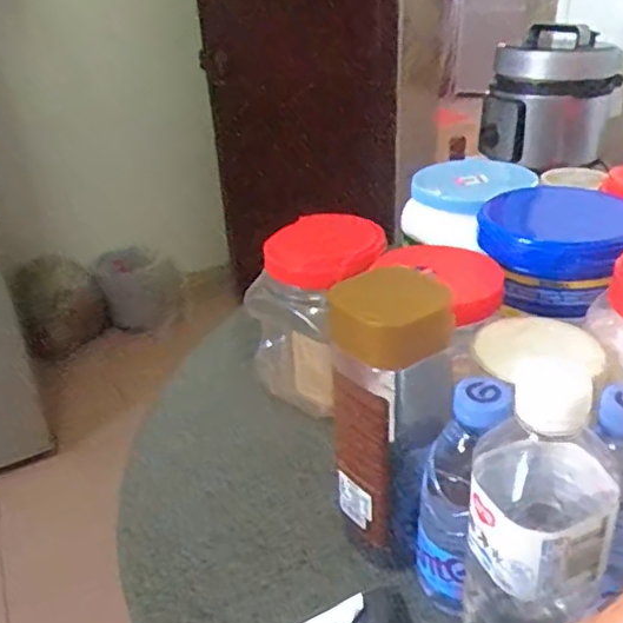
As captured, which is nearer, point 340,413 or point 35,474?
point 340,413

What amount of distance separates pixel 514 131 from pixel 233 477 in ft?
3.550

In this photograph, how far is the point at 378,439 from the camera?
41.4 cm

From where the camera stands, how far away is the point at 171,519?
0.528m

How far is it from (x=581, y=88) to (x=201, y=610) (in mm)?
1278

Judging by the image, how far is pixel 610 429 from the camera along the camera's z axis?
35.9cm

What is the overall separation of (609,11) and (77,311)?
157.5cm

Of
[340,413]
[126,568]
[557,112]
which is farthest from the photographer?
[557,112]

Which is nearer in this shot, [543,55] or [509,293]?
[509,293]

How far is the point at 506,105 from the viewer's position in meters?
1.376

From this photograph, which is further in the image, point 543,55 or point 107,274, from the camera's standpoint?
point 107,274

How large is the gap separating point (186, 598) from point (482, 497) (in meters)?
0.236

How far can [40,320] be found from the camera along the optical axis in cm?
202.2

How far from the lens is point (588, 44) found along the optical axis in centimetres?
134.2

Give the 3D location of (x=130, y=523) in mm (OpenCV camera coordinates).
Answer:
(-144, 169, 529)

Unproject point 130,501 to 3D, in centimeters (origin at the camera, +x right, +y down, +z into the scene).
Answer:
(-15.1, 15.7, 55.1)

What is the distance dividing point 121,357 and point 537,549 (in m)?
1.711

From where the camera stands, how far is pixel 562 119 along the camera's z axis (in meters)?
1.355

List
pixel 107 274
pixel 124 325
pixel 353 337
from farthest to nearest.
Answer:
pixel 124 325 → pixel 107 274 → pixel 353 337

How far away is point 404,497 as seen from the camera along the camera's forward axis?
0.447m

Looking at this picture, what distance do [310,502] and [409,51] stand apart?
7.127 feet

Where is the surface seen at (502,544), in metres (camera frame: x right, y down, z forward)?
(0.092, 0.112, 0.319)

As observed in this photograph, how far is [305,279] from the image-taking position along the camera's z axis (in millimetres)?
546
